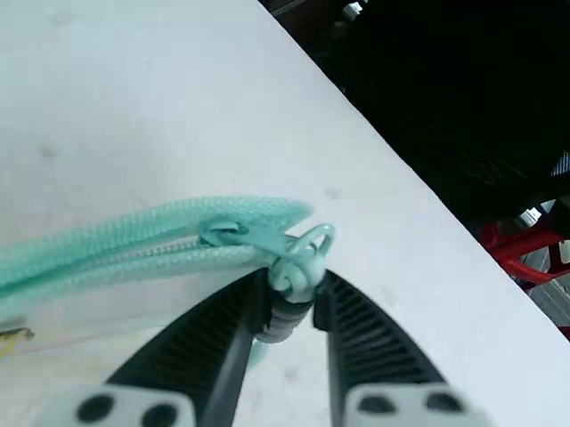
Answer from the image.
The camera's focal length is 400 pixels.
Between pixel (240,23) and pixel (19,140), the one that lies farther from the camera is pixel (240,23).
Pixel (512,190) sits 680 mm from the camera.
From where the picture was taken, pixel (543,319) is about 468 mm away.
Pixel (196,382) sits 86 mm from the camera.
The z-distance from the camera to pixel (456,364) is 394 mm.
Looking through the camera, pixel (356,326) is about 109 mm away.
